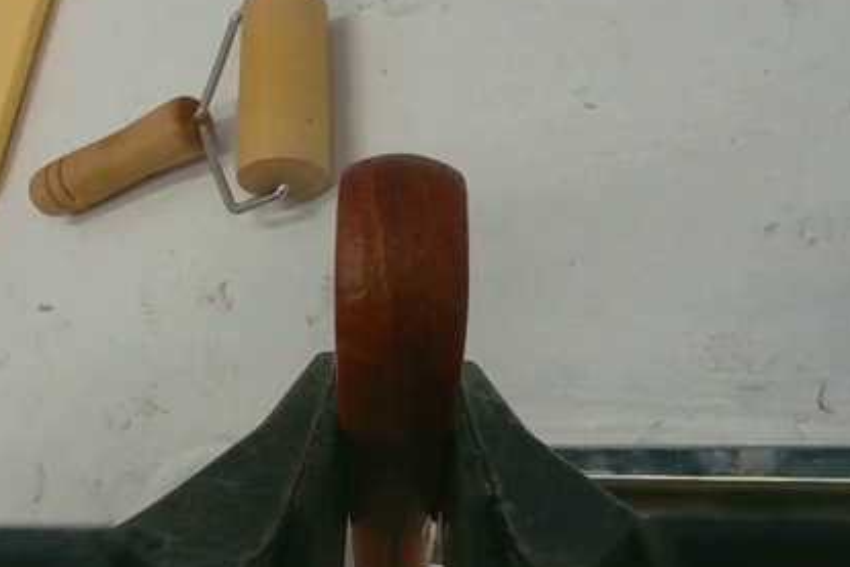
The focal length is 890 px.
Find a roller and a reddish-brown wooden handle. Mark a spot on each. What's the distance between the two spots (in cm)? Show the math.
Roller: pixel (277, 29), depth ≈ 39.4 cm
Reddish-brown wooden handle: pixel (404, 193), depth ≈ 10.1 cm
Difference in the image plane ≈ 11.3 cm
Depth difference = 39.4 - 10.1 = 29.3 cm
Straight-line distance = √(difference in the image plane² + depth difference²) = √(11.3² + 29.3²) = 31.4 cm
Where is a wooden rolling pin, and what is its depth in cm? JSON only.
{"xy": [156, 144], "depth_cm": 42.6}
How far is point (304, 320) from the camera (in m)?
0.379
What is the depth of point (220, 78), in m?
0.432
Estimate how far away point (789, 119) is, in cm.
30.0
